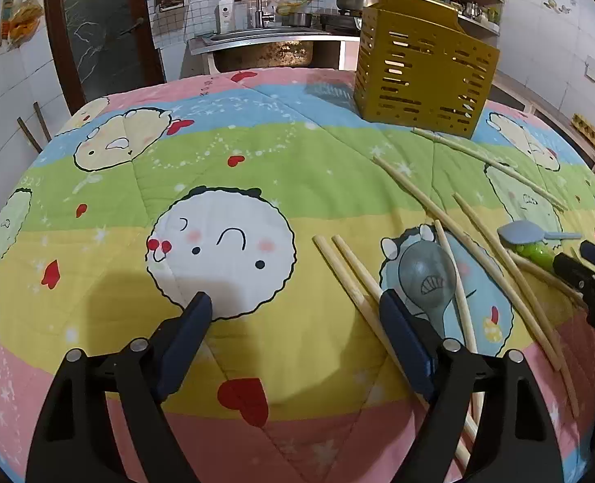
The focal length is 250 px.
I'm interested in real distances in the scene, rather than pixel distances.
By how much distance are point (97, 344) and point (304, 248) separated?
5.37 inches

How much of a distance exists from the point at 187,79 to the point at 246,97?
170mm

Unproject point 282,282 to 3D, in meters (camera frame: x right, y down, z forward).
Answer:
(-0.008, 0.022, 0.131)

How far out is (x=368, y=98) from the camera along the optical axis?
22.5 cm

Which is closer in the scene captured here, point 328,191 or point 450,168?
point 328,191

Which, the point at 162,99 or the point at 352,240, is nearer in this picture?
the point at 352,240

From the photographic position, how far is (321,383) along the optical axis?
10.0 centimetres

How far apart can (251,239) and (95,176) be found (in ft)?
0.596

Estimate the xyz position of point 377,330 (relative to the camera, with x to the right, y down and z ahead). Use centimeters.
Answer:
(4.0, 4.4, 11.5)

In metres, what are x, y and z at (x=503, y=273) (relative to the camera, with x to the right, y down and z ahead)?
(0.142, 0.024, 0.129)

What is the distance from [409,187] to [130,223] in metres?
0.205

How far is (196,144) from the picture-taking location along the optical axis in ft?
0.676

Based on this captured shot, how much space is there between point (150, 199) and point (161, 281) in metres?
0.074

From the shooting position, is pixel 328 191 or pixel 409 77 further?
pixel 409 77

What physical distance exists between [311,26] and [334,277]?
4.845ft

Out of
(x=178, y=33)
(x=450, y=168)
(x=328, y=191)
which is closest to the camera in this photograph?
(x=328, y=191)

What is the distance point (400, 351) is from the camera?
0.283ft

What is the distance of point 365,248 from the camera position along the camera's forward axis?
0.473 feet

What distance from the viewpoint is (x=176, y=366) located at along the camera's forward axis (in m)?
0.072

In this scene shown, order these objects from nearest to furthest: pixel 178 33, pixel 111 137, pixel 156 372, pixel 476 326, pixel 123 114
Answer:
1. pixel 156 372
2. pixel 476 326
3. pixel 111 137
4. pixel 123 114
5. pixel 178 33

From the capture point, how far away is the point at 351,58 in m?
0.894

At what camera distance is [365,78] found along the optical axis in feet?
0.711

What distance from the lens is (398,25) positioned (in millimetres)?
153
